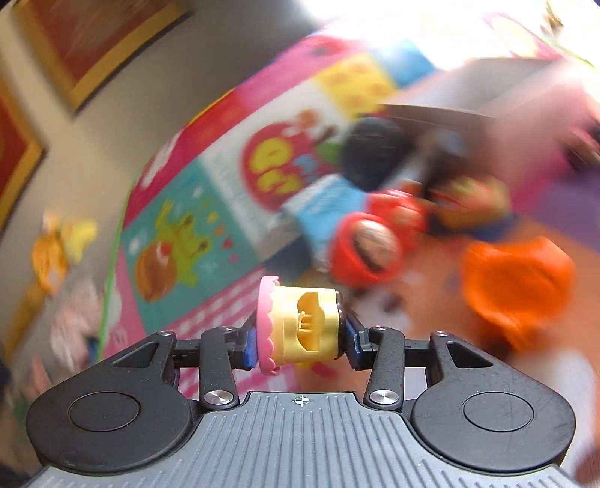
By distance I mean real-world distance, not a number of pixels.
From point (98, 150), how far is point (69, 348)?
83.7cm

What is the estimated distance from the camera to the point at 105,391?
0.177ft

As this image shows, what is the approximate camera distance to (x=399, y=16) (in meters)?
0.351

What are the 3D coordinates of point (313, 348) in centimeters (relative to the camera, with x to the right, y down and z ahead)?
(0.6, 4.4, 11.8)

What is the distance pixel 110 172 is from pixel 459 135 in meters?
1.295

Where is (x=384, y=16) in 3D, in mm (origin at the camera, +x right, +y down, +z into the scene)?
(151, -415, 359)

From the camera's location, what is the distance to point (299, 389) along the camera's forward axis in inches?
6.67

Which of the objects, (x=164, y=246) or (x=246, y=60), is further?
(x=246, y=60)

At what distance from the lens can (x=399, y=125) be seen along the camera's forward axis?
29.8 cm

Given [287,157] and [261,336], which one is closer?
[261,336]

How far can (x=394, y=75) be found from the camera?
0.346m

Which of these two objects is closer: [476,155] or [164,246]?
[476,155]

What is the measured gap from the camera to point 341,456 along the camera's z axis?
0.143 feet

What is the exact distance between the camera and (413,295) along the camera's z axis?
0.173 m

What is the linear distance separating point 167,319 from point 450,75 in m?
0.521

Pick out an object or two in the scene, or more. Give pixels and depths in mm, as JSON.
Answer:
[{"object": "yellow toy", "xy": [303, 326], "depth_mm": 122}]

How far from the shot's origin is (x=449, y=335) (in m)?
0.087

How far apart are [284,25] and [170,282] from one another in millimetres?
826
